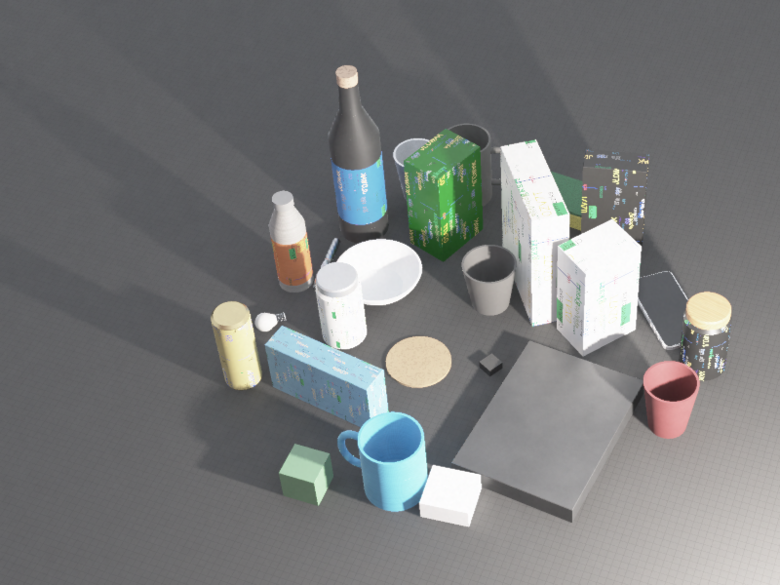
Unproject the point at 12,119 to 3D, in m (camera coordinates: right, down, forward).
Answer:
(-0.651, -0.298, 2.530)

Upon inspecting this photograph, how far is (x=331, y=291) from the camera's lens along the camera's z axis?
2.020 m

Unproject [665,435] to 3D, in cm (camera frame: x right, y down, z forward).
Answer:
(36.6, 19.0, 195.0)

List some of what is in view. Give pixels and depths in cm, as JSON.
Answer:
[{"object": "bottle", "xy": [357, 165], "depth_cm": 214.0}, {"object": "can", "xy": [236, 345], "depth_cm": 199.5}]

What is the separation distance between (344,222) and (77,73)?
67.2 cm

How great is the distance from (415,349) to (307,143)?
50.1 centimetres

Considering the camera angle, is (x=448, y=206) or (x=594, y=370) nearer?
(x=594, y=370)

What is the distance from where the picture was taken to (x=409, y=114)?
8.078 ft

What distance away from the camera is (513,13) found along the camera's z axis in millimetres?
2639

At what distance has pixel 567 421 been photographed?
1951 millimetres

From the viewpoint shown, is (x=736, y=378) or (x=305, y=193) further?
(x=305, y=193)

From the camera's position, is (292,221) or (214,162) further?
(214,162)

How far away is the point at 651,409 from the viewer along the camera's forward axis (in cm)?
192.0

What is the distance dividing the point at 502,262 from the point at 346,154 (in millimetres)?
275

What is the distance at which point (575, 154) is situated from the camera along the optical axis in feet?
7.750

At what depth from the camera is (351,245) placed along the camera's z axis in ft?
7.397

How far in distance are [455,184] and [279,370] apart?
0.379 m

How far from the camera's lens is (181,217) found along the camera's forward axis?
7.629 feet
